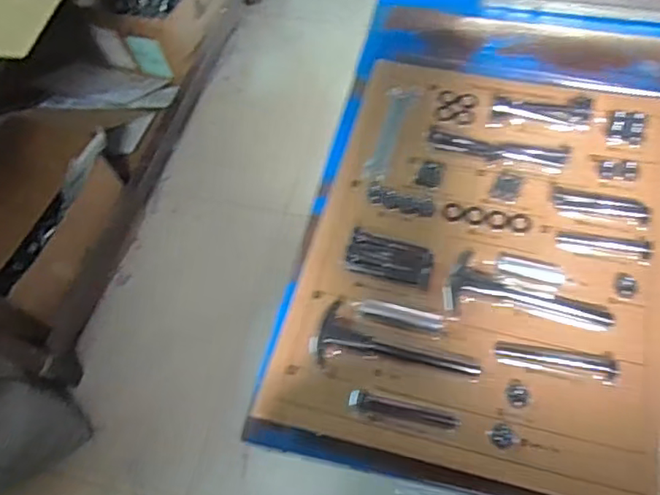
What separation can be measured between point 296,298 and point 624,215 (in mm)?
303

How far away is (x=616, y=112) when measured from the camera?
531mm

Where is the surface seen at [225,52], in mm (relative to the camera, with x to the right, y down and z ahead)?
(-418, -792, 2303)

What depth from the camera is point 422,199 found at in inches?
20.72

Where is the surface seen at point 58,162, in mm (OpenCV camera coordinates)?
(-746, -235, 1601)

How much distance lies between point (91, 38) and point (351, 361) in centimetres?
222.2

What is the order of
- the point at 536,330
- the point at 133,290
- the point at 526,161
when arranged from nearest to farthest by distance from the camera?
the point at 536,330, the point at 526,161, the point at 133,290

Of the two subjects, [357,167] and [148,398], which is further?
[148,398]

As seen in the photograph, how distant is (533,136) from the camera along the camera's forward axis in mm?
542

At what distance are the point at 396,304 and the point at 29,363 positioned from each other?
1229mm

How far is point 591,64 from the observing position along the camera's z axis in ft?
1.966

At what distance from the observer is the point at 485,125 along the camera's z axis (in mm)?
561

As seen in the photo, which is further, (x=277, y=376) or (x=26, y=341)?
(x=26, y=341)

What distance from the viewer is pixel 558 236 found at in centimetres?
48.9

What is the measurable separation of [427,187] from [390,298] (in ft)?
0.400

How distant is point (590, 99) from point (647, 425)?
0.320m

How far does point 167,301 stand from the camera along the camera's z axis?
64.84 inches

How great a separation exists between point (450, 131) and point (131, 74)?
1983 mm

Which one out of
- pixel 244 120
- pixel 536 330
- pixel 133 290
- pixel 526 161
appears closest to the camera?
pixel 536 330

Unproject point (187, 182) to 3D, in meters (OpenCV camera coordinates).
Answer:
(-0.446, -0.205, 1.807)

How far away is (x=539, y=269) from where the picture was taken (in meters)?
0.474

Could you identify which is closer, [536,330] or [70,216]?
[536,330]

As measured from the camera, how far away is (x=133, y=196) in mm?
1759
